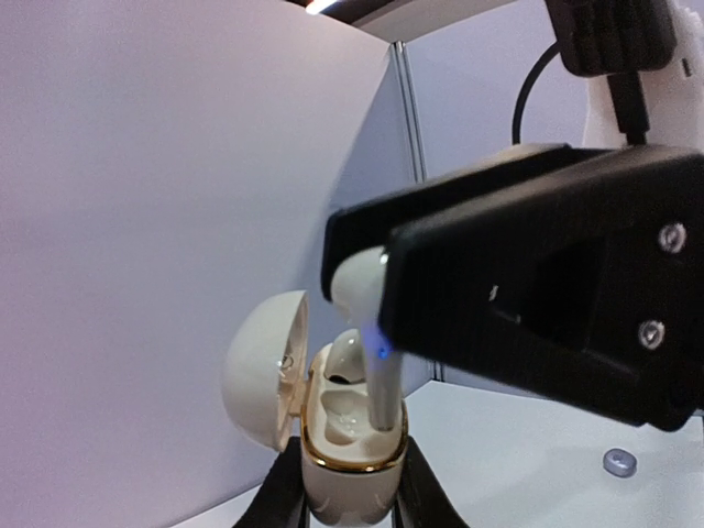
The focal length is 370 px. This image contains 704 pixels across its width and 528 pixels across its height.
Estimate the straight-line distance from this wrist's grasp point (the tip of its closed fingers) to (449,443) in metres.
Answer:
0.677

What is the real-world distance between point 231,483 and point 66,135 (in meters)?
0.618

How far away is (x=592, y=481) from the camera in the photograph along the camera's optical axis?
44.4 cm

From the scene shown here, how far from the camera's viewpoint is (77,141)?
0.410m

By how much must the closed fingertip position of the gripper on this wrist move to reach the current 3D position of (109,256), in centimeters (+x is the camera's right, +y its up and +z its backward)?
(-33.4, 5.5, -35.7)

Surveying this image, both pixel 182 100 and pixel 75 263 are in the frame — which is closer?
pixel 75 263

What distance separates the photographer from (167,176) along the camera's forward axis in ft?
1.681

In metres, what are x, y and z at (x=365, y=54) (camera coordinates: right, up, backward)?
(0.042, 0.509, -0.841)

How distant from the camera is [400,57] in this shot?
3.025 ft

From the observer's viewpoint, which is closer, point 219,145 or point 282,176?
point 219,145

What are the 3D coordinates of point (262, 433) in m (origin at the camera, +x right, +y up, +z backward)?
(-0.018, -0.036, -0.069)

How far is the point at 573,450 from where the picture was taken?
1.764ft

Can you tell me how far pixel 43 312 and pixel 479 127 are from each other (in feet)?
3.060

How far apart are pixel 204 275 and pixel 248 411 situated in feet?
1.735

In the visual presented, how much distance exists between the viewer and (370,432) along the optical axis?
0.068m

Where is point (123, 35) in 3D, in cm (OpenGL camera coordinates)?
(-34.8, 34.4, -43.5)

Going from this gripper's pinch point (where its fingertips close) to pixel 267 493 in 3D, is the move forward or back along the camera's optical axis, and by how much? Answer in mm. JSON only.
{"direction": "back", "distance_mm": 28}

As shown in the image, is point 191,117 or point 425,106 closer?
point 191,117

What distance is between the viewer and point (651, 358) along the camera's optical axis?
61 mm

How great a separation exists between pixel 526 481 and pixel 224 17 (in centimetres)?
96.4

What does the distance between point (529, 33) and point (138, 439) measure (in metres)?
1.095

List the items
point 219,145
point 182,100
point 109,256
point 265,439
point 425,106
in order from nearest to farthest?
1. point 265,439
2. point 109,256
3. point 182,100
4. point 219,145
5. point 425,106

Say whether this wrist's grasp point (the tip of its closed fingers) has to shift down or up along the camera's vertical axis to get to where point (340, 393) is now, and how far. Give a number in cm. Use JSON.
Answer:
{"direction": "up", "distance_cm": 2.4}

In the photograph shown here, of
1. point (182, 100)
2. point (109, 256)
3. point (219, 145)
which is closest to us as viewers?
point (109, 256)

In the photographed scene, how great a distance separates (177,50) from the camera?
505 mm

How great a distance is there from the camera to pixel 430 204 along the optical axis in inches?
2.73

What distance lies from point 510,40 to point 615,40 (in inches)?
33.35
